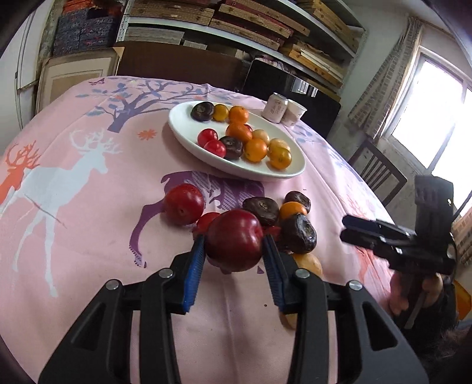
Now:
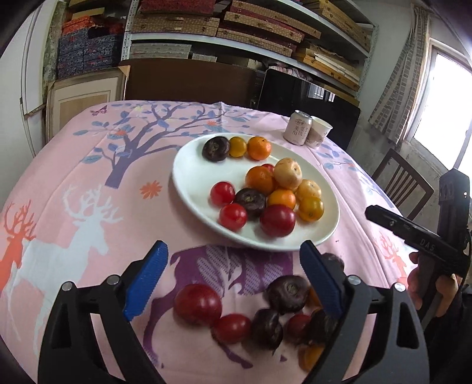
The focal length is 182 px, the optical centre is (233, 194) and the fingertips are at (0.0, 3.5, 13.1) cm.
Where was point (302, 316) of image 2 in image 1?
[274, 227]
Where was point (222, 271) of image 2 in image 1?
[204, 190]
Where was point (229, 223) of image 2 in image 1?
[211, 151]
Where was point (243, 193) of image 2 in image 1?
[224, 139]
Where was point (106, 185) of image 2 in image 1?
[108, 130]
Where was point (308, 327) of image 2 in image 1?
[280, 232]
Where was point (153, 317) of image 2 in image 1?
[142, 220]
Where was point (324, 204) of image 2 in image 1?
[292, 157]
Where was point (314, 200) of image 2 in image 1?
[282, 150]
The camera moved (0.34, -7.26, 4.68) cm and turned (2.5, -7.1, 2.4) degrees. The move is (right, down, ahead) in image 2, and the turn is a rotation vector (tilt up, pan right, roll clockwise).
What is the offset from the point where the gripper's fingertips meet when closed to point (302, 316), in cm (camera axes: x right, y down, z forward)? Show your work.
Match in image 1: (274, 227)
Lens distortion: too large to triangulate
Depth by eye ≈ 13.0 cm
Right of the camera ≈ 6.3 cm
Down from the camera ≈ 11.1 cm
From the fingertips = (right, down, depth) − fingertips = (6.3, 11.1, 13.0) − (0.0, 3.5, 13.1) = (6.3, 7.6, -0.1) cm
Would the fingertips close on that exact spot? no
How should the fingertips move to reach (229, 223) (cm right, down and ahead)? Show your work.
Match in image 1: (211, 151)
Lens distortion: small
Corrected for the turn = (211, 151) rotated by (-2.5, 7.1, -2.4) degrees = (232, 160)
Parallax in y = 160 − 223 = -63 px
Pixels from centre = 160 − 194 = -34 px
Depth = (focal length × move down − pixels from centre × move ahead) ÷ parallax = (182 × (-7.26) − (-34) × 4.68) ÷ (-63) = (-1321.32 − (-159.12)) ÷ (-63) = -1162.2 ÷ (-63) = 18.4 cm
Right of the camera = (x − centre x) × depth ÷ focal length = (229 − 233) × 18.4 ÷ 182 = -0.4 cm
Down from the camera = (y − centre y) × depth ÷ focal length = (223 − 194) × 18.4 ÷ 182 = 2.9 cm
From the fingertips = (right, down, depth) − fingertips = (-0.4, 2.9, 18.4) − (0.0, 3.5, 13.1) = (-0.4, -0.6, 5.3) cm
Would the fingertips close on that exact spot? no
